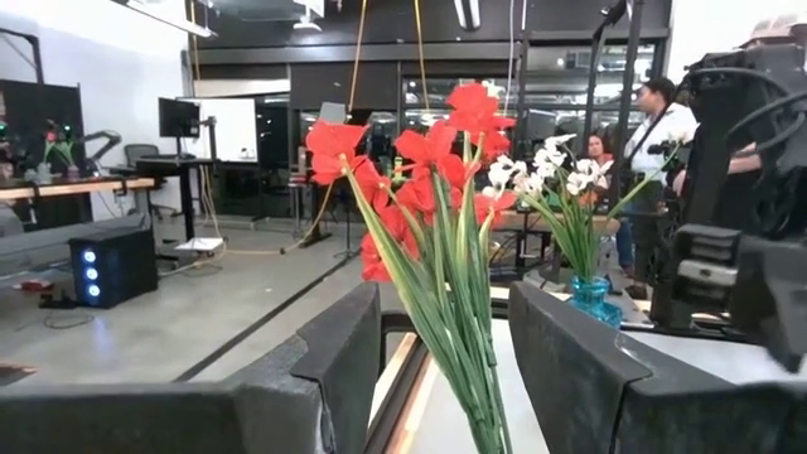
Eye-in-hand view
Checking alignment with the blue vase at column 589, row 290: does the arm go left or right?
right
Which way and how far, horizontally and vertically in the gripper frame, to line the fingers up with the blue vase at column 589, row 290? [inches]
8.2 right, 7.1 down
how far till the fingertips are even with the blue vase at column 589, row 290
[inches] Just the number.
13.5
